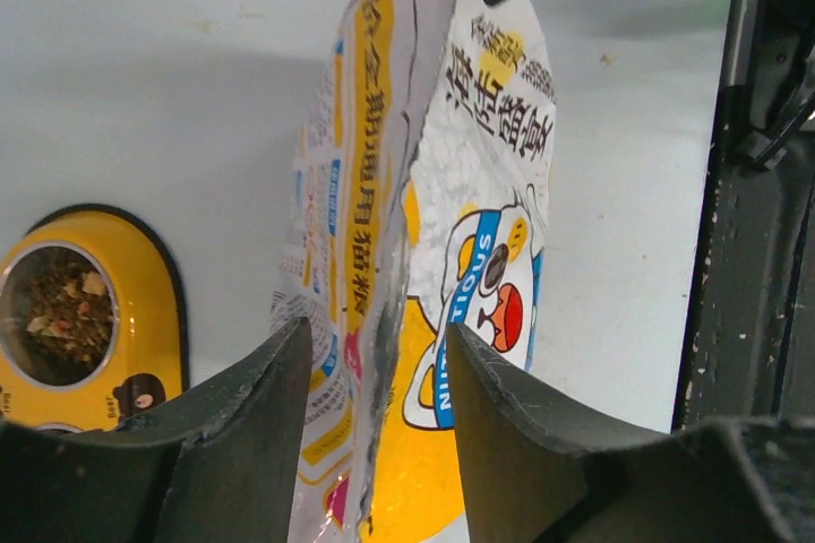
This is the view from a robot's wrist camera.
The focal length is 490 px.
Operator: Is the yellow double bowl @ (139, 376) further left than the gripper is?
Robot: Yes
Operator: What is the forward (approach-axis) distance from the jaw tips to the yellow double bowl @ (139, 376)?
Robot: 13 centimetres ahead.
